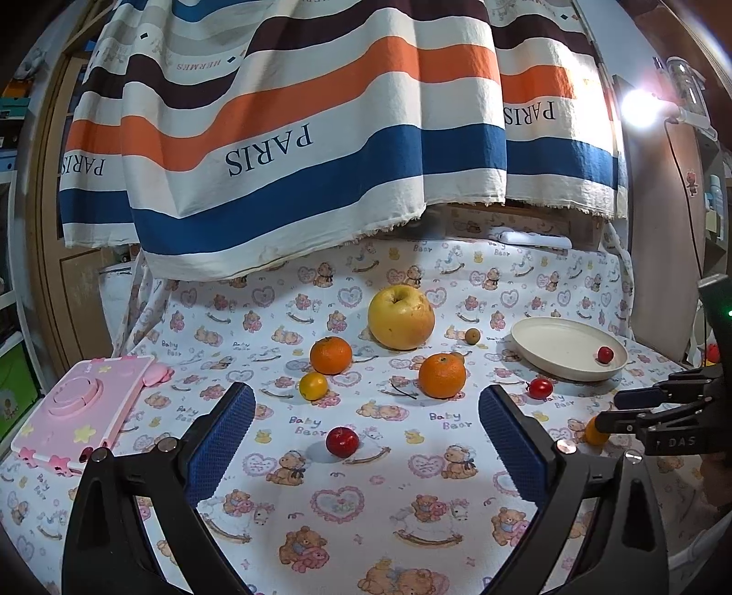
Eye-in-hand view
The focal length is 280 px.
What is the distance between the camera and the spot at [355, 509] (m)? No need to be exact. 0.15 meters.
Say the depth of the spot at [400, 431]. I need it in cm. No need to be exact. 23 centimeters.
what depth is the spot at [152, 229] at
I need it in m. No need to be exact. 0.29 meters.
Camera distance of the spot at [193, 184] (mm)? 306 millimeters.
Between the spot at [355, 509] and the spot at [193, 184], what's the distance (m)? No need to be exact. 0.41 meters.
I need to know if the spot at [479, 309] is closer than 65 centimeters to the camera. Yes.
